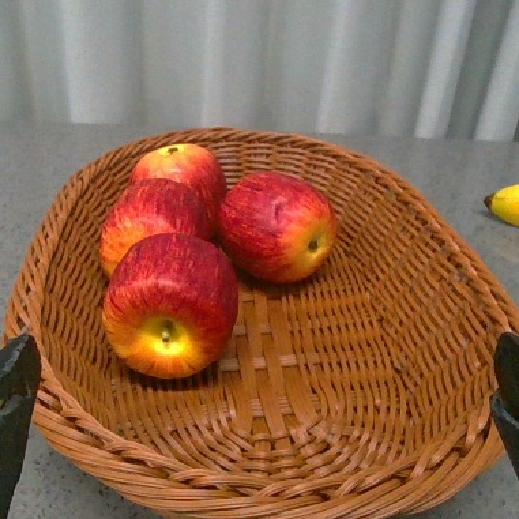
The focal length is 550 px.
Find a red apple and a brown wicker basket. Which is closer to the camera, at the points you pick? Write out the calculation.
Red apple: pixel (153, 206), depth ~ 30.9 cm
Brown wicker basket: pixel (341, 417), depth ~ 26.0 cm
Compare the depths: 26.0 < 30.9
Closer to the camera: brown wicker basket
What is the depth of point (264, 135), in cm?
44.5
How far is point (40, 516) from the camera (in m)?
0.227
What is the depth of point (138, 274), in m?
0.247
